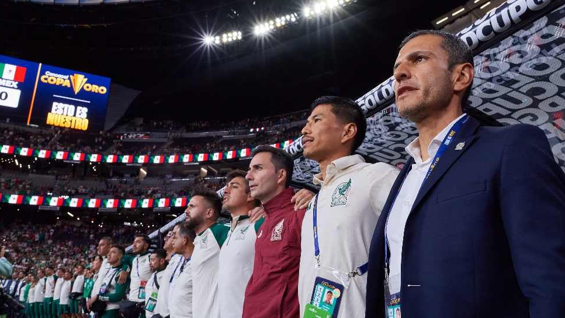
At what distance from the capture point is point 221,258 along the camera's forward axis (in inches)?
127

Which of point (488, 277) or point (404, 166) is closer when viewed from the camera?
point (488, 277)

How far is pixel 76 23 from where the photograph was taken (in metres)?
24.3

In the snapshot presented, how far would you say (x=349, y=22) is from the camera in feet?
64.7

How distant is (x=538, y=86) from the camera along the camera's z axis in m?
2.06

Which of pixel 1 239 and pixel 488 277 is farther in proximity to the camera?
pixel 1 239

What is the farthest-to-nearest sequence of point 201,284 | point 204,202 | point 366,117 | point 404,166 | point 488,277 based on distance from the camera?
1. point 204,202
2. point 201,284
3. point 366,117
4. point 404,166
5. point 488,277

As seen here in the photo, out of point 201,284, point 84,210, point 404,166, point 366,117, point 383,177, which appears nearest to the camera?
point 404,166

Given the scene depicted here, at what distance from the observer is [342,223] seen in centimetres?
196

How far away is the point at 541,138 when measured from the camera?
1.13 metres

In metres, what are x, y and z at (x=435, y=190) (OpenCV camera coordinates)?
(0.46, 0.10, 1.22)

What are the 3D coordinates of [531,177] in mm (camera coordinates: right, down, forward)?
(641, 49, 1050)

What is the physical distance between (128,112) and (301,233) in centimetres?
3457

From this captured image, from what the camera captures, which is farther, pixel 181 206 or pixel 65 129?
pixel 65 129

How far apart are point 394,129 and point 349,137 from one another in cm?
42

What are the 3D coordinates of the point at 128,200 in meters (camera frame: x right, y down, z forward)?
(-10.52, 2.81, 27.50)

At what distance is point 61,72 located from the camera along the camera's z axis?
2640 cm

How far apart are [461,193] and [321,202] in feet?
3.63

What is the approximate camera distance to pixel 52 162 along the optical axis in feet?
104

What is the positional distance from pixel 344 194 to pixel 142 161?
94.5 ft

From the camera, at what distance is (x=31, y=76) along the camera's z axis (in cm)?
2564

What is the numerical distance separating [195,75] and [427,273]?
95.6ft

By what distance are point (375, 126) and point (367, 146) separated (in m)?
0.30
